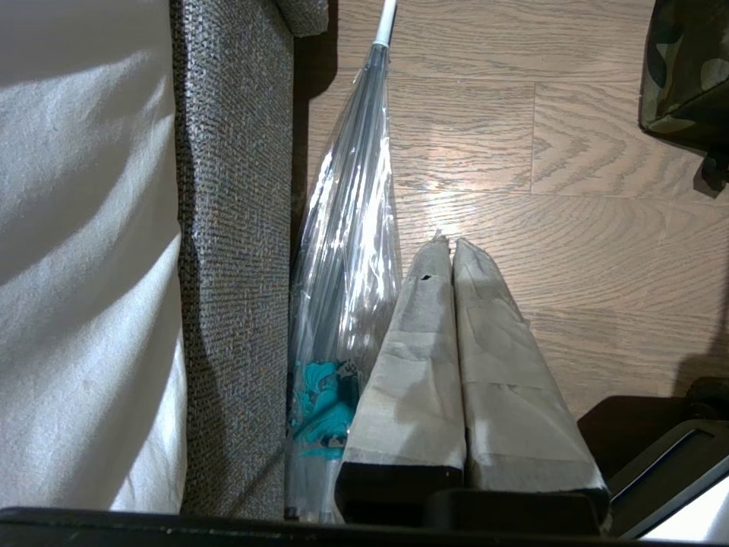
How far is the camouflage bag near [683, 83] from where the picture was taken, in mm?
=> 466
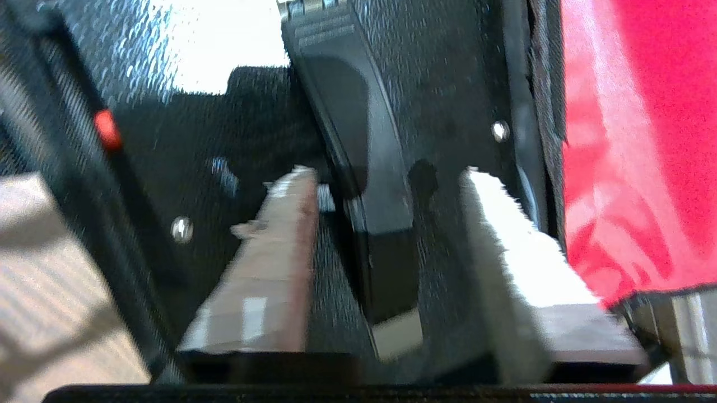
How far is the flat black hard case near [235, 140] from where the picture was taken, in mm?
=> 153
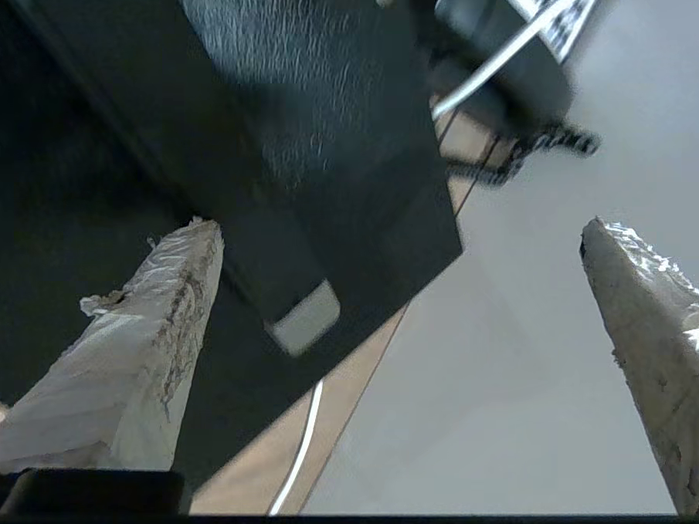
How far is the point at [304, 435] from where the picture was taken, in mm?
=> 485
